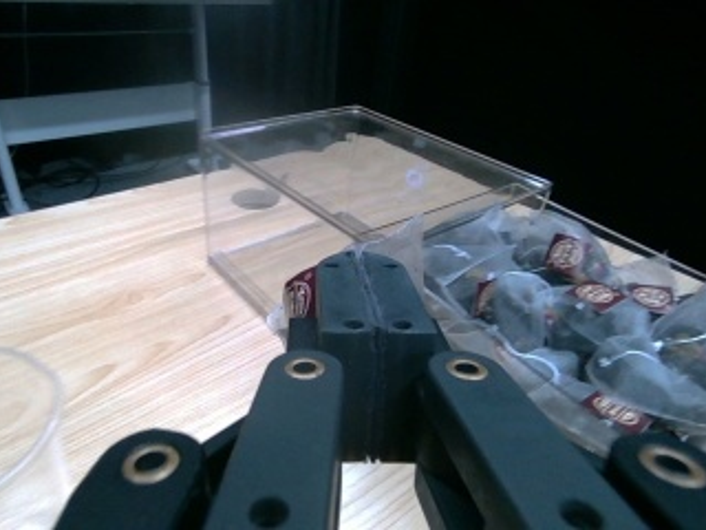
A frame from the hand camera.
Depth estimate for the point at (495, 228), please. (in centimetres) 27.0
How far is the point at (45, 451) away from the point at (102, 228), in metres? 0.315
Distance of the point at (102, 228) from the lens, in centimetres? 41.3
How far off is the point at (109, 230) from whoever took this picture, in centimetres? 41.0
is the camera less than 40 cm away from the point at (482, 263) Yes.
